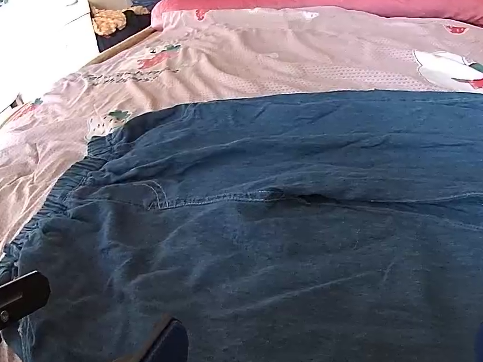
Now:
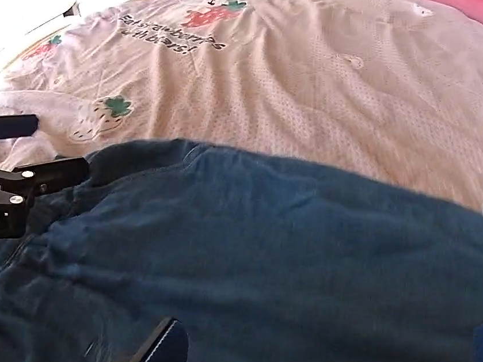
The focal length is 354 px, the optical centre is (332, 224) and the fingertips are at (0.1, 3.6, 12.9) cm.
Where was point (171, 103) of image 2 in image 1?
[158, 103]
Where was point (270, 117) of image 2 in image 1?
[228, 90]
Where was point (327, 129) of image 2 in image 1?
[266, 84]
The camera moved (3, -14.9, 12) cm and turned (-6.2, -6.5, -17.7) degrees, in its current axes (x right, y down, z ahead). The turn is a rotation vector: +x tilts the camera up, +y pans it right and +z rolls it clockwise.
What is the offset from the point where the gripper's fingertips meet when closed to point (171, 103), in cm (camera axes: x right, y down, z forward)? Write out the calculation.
In image 1: (158, 103)
Lens distortion: too large to triangulate
Estimated depth ≈ 28.9 cm
Right of the camera ≈ -14.8 cm
Down from the camera ≈ -11.2 cm
Offset = (right, down, depth) − fingertips = (-14.8, -11.2, 28.9) − (0.1, 3.6, 12.9) = (-14.9, -14.8, 16.0) cm
Would closing now pinch that exact spot? no
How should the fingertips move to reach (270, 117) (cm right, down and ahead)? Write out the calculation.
In image 1: (228, 90)
Lens distortion: too large to triangulate
Estimated depth ≈ 27.9 cm
Right of the camera ≈ -5.1 cm
Down from the camera ≈ -8.8 cm
Offset = (right, down, depth) − fingertips = (-5.1, -8.8, 27.9) − (0.1, 3.6, 12.9) = (-5.2, -12.4, 15.0) cm
Would closing now pinch that exact spot? no
